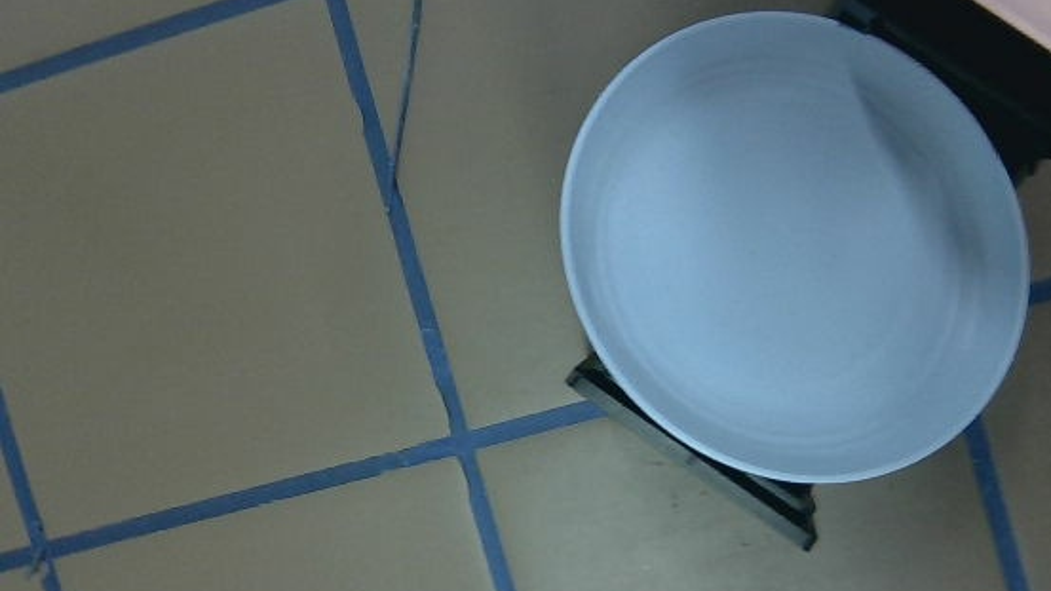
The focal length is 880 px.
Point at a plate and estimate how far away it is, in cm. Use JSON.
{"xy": [795, 261], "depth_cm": 40.5}
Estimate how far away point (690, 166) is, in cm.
39.7
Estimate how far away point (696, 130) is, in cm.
39.4
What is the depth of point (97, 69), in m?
0.446
